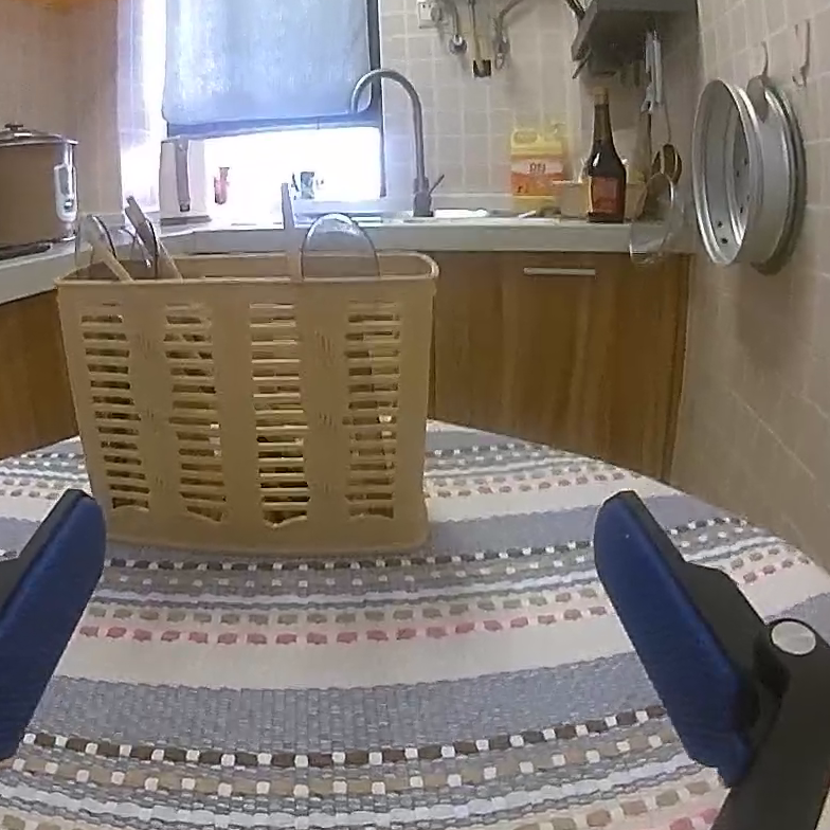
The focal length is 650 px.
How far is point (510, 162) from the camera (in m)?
1.698
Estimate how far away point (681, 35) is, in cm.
102.9
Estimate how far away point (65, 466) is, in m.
0.417
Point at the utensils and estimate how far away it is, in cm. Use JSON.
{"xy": [134, 246], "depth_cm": 32.2}
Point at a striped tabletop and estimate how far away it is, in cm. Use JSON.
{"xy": [358, 752], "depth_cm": 19.9}
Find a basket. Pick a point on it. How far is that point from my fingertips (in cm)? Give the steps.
Where the fingertips would meet: pixel (363, 510), depth ~ 12.9 cm
Basket: pixel (252, 403), depth ~ 30.6 cm
Forward = object depth - fingertip depth = 30.6 - 12.9 = 17.7 cm
Right of the fingertips ~ -5.1 cm
Down from the fingertips ~ -0.2 cm
Distance = sqrt(forward**2 + right**2 + down**2) = sqrt(17.7**2 + (-5.1)**2 + (-0.2)**2) = 18.4 cm
